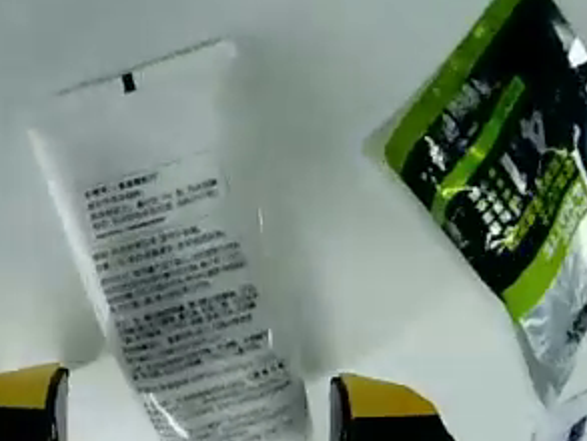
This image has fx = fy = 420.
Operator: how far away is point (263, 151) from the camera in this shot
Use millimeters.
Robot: It's roughly 119 millimeters from the lens.
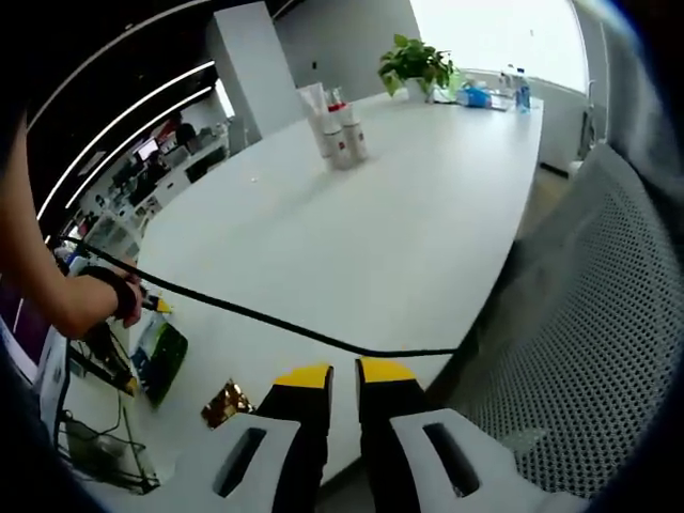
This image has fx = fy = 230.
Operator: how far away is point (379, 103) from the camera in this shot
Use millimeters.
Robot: It's roughly 998 millimeters from the lens.
